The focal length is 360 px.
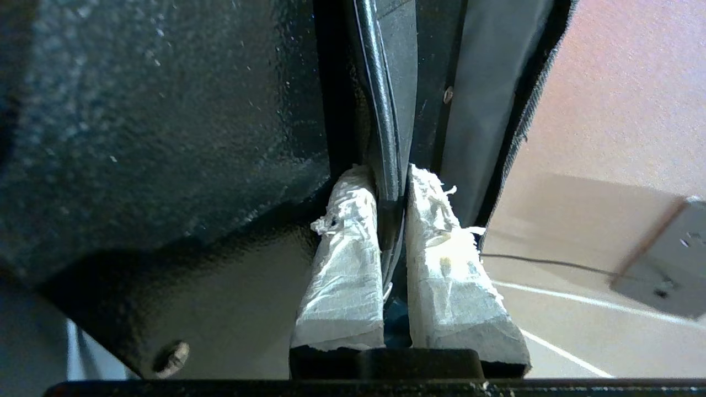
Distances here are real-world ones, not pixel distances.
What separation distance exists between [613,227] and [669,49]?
0.195 metres

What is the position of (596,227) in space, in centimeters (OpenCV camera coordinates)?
(28.5, 3.4, 41.5)

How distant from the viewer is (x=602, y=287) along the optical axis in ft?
1.498

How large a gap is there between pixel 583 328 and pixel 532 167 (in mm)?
278

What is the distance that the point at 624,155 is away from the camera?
1.154 feet

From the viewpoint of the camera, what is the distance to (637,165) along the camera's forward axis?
34.8cm

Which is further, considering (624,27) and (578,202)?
(578,202)

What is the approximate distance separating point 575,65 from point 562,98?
0.111 ft

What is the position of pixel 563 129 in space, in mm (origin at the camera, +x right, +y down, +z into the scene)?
(223, -74, 377)

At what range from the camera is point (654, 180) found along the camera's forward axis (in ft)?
1.125

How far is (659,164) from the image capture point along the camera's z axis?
0.333 m

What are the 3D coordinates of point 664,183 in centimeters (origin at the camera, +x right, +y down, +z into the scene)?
(29.9, -1.4, 33.9)

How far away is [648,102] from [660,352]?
1.110 ft

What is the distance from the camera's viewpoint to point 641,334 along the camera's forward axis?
17.94 inches

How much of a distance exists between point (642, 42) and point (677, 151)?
10.5 cm

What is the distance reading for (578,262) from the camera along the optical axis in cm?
46.0

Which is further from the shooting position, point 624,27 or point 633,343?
point 633,343

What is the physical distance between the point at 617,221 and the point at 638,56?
0.593ft

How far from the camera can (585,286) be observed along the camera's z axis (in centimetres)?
47.5

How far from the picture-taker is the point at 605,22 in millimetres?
302

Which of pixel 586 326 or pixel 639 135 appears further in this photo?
pixel 586 326
